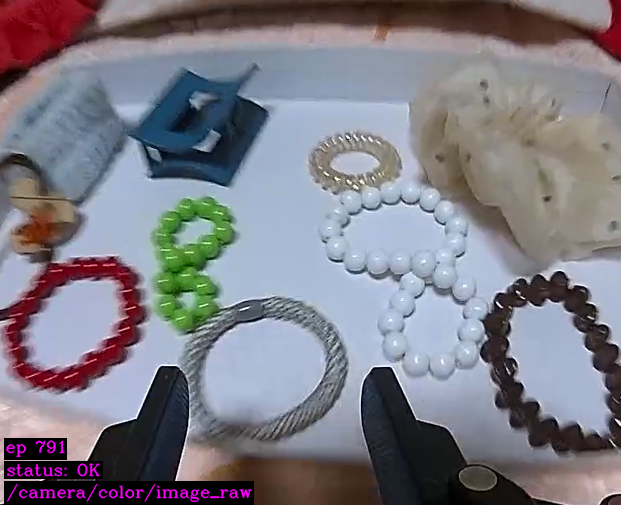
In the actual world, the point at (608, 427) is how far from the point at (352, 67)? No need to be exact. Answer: The distance separating the point at (608, 427) and the point at (352, 67) is roughly 225 millimeters.
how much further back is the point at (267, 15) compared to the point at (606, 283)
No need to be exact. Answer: From the viewpoint, the point at (267, 15) is farther than the point at (606, 283) by approximately 176 millimeters.
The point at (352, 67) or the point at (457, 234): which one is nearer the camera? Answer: Between the point at (457, 234) and the point at (352, 67), the nearer to the camera turns out to be the point at (457, 234).
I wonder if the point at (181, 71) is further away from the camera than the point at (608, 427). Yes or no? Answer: yes
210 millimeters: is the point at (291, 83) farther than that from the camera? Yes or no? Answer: yes
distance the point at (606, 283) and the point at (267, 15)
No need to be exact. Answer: The distance separating the point at (606, 283) and the point at (267, 15) is roughly 309 millimeters.
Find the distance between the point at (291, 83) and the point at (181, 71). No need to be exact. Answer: The distance of the point at (291, 83) from the point at (181, 71) is about 65 millimeters.
